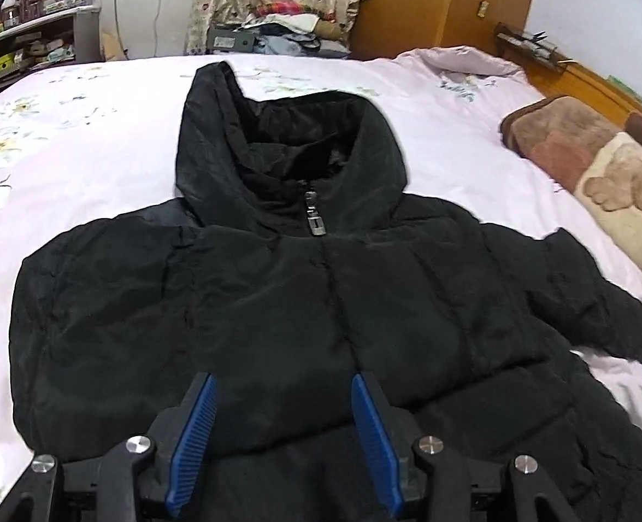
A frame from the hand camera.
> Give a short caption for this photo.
Gripper over a jacket on a bed
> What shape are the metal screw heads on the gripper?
Round
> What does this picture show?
A black padded jacket lies spread out on a pale pink flowered bed, with two blue-padded gripper fingers in front of it.
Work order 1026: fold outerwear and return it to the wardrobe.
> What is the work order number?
The work order number is 1026.
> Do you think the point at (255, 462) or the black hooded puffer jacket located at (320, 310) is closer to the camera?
point at (255, 462)
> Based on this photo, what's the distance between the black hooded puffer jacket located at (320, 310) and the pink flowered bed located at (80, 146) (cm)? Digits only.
42
